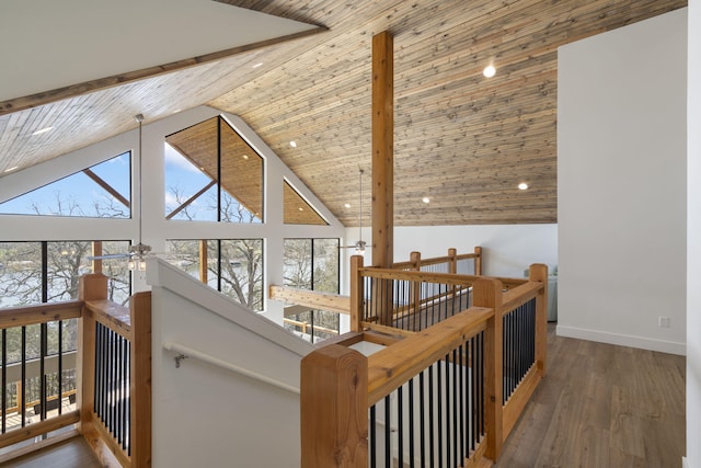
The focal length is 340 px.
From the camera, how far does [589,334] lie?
397cm

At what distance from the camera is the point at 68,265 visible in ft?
19.2

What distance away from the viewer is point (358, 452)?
2.89 feet

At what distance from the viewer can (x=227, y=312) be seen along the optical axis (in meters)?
1.97

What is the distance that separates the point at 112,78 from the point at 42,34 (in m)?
0.91

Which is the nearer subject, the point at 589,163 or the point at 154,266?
the point at 154,266

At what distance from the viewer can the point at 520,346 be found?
8.27ft

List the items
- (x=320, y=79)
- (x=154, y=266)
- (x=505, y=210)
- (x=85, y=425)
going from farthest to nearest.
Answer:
(x=505, y=210) > (x=320, y=79) > (x=85, y=425) > (x=154, y=266)

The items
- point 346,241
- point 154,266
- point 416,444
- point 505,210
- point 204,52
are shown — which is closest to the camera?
point 154,266

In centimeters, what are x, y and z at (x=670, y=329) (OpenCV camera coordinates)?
(338, 100, 354)

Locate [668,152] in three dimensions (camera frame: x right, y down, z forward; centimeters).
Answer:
(336, -86, 354)

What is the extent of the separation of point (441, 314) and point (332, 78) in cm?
428

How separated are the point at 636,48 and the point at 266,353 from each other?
16.1 feet

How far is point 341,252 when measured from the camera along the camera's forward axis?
1049 centimetres

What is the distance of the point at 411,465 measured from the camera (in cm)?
120

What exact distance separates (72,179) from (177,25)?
4.97m

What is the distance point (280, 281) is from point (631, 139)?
7.53 meters

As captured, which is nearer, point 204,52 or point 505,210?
point 204,52

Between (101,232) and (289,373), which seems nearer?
(289,373)

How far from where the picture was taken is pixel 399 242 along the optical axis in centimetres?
946

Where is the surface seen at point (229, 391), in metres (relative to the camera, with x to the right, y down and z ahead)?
(-0.74, 0.96, 2.04)

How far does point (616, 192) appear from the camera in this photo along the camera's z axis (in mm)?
3799

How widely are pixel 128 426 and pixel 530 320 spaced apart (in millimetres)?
2917
